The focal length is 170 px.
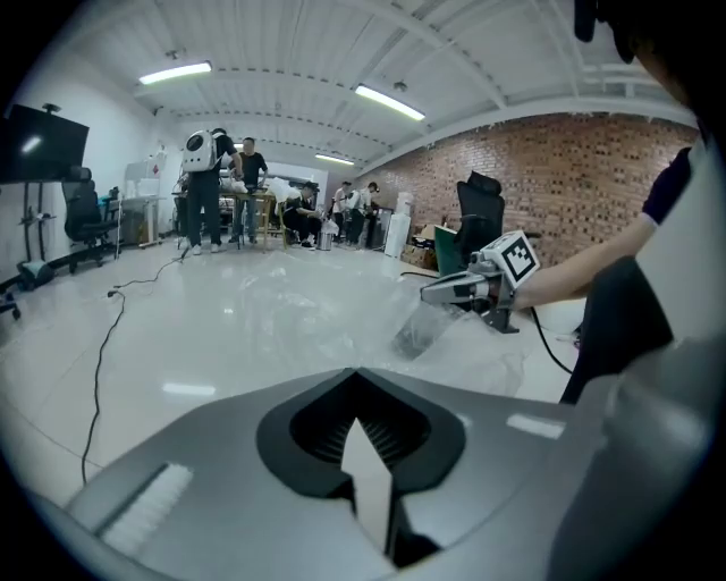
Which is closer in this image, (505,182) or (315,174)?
(505,182)

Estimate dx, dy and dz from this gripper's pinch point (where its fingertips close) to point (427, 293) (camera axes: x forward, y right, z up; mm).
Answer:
(148, 100, 47)

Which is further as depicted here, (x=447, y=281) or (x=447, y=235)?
(x=447, y=235)

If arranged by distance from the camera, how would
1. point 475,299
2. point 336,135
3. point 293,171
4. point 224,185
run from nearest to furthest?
1. point 475,299
2. point 224,185
3. point 336,135
4. point 293,171

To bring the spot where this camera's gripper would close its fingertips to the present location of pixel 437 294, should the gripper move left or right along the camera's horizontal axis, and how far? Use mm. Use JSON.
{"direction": "right", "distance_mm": 115}

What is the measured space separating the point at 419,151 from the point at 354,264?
3140mm

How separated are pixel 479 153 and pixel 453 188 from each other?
69.6cm

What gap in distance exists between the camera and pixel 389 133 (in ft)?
10.45

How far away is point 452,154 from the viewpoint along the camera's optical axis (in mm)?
2282

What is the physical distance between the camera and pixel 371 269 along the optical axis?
1.89m

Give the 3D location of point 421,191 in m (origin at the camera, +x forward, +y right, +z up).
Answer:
(3.001, 1.241, 1.936)

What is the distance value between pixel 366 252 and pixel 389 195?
191.2cm

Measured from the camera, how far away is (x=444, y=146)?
2.40 meters

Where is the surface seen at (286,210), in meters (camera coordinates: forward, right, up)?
(2.582, -1.193, 1.310)

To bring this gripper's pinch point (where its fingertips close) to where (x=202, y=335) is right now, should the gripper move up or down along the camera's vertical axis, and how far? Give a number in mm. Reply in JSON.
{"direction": "down", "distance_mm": 106}

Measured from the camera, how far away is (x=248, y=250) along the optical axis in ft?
6.49

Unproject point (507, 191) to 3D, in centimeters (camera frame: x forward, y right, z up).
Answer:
(159.9, 190.4, 125.4)

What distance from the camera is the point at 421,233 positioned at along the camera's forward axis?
2608 millimetres

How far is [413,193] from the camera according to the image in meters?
3.22

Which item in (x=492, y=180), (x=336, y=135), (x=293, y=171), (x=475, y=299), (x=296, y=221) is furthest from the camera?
(x=293, y=171)

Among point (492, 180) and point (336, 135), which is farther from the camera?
point (336, 135)

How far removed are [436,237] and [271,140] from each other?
5.47 m

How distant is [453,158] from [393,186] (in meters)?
1.76

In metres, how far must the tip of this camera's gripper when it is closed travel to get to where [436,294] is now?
0.19

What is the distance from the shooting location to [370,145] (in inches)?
153.22

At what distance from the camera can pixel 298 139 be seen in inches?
149.07

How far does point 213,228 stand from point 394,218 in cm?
288.0
